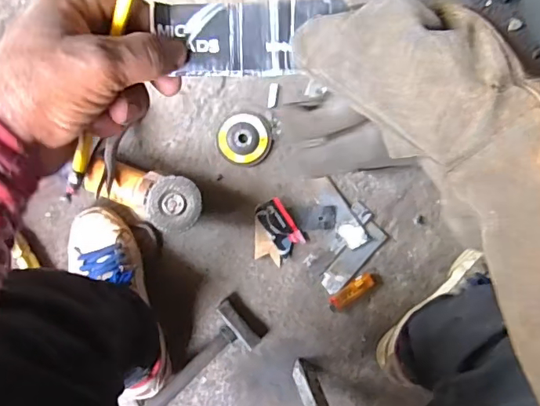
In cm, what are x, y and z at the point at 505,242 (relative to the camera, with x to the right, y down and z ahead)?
(10.4, 1.7, 21.7)

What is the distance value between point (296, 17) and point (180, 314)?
23.07 inches

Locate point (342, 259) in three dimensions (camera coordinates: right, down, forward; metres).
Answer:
(0.112, 0.089, 0.765)

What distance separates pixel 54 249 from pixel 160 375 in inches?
10.51

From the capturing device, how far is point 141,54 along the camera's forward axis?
263 mm

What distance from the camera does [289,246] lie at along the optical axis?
76.0cm

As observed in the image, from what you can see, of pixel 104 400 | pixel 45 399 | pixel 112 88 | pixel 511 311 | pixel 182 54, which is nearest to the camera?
pixel 511 311

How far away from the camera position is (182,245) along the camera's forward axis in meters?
0.772

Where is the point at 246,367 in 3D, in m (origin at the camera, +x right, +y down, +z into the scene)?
(-0.037, 0.258, 0.758)

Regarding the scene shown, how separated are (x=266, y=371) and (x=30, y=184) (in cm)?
58.5

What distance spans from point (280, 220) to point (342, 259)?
0.115 m

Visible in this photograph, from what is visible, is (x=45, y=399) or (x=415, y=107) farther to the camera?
(x=45, y=399)

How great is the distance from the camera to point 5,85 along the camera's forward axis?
23.3 centimetres

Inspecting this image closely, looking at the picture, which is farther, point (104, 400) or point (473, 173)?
point (104, 400)

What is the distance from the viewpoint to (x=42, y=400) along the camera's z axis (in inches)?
12.84

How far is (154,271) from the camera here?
0.764 m

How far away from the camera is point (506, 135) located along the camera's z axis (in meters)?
0.208

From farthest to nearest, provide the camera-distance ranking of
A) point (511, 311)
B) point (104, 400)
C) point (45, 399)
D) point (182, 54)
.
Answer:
point (104, 400)
point (45, 399)
point (182, 54)
point (511, 311)

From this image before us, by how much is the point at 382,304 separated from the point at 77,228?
480 millimetres

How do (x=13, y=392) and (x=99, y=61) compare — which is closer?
(x=99, y=61)

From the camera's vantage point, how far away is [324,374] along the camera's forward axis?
2.488 ft

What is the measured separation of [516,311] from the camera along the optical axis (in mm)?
230

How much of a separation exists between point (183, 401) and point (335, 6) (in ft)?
2.180
